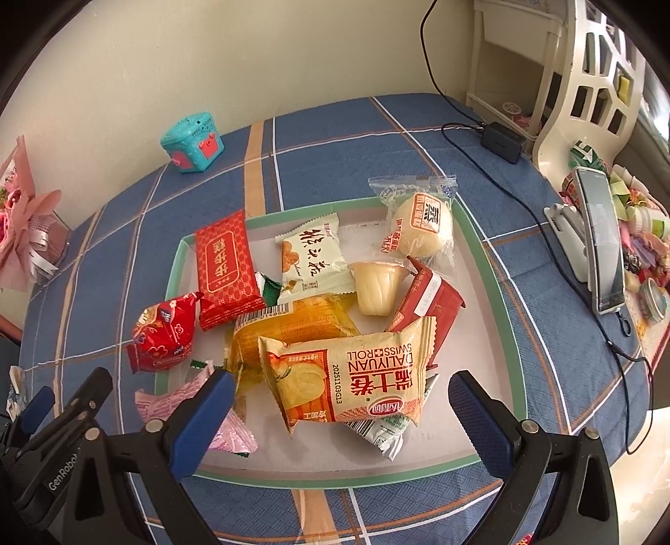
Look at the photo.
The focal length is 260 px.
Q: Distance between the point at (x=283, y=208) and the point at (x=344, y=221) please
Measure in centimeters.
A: approx 7.7cm
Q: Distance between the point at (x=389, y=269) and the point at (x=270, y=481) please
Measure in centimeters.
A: approx 17.9cm
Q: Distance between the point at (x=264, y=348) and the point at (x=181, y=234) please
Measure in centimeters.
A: approx 23.4cm
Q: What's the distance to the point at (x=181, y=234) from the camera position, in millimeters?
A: Somewhere near 279mm.
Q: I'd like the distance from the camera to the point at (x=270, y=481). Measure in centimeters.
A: Estimated at 14.4cm.
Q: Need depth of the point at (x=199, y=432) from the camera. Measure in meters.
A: That's 0.069m.
